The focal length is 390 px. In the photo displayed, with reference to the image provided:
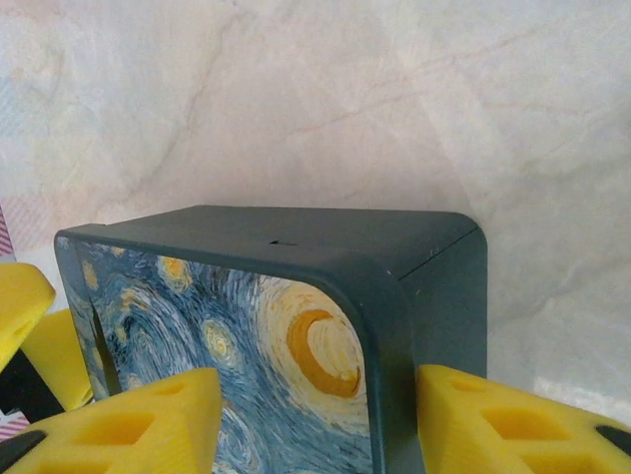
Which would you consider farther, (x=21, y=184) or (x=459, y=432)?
(x=21, y=184)

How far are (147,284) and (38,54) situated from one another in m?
0.32

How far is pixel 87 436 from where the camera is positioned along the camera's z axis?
66 mm

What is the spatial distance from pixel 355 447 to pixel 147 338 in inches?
3.41

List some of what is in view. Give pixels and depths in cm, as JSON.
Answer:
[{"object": "box", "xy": [434, 298], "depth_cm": 10.0}]

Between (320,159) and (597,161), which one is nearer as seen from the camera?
(597,161)

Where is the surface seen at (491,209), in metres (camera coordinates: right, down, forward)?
(0.057, -0.009, 0.127)

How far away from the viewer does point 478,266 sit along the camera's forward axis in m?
0.12

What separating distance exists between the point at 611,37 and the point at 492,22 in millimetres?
30

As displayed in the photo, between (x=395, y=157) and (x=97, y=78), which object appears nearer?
(x=395, y=157)

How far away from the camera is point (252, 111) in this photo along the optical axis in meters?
0.18

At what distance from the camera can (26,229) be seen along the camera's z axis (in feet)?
1.56

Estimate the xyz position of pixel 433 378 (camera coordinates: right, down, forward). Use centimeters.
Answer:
(2.5, 3.0, 8.2)

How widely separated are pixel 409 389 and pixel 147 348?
0.317ft

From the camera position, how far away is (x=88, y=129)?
29.9cm

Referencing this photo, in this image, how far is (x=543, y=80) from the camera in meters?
0.11

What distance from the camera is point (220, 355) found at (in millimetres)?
107

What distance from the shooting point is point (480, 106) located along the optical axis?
122 mm
